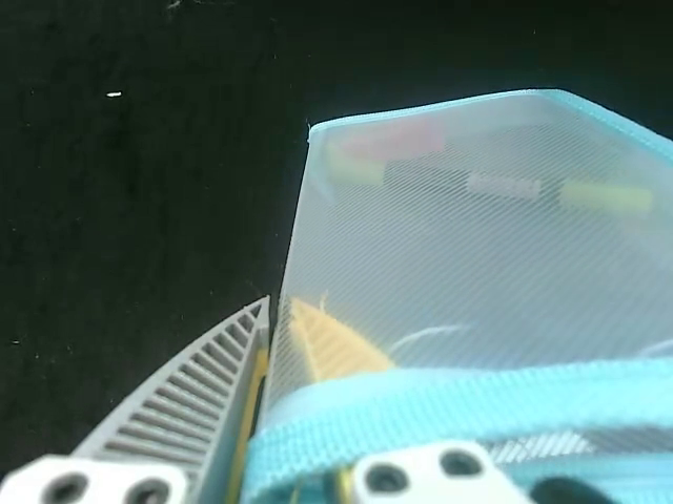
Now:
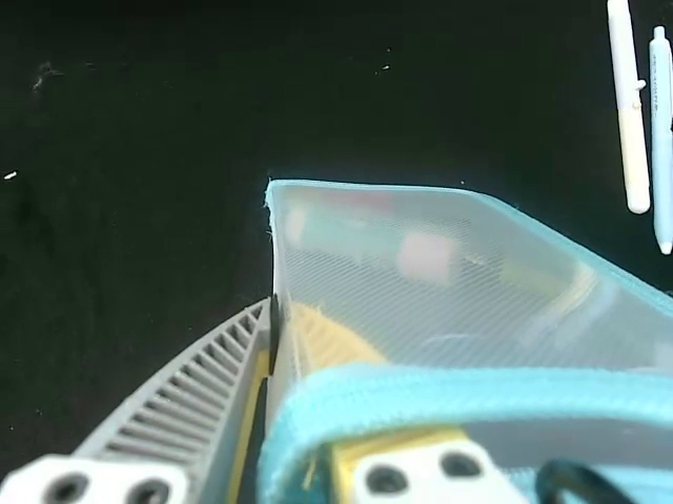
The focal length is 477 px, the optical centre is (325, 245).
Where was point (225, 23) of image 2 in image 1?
out of view
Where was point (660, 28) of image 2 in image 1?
out of view
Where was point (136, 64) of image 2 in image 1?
out of view
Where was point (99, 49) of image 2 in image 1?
out of view
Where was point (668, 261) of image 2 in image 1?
out of view
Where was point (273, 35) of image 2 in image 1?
out of view
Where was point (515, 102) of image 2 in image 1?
out of view
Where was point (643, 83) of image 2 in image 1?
out of view
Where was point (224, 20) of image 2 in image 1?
out of view
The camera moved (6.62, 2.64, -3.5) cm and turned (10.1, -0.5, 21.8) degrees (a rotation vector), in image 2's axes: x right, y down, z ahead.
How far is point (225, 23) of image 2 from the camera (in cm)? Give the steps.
Same point in image 1: out of view, so can't triangulate
Depth by eye ≈ 31.6 cm
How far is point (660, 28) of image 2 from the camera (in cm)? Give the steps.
Same point in image 1: out of view, so can't triangulate
Depth by eye ≈ 31.4 cm
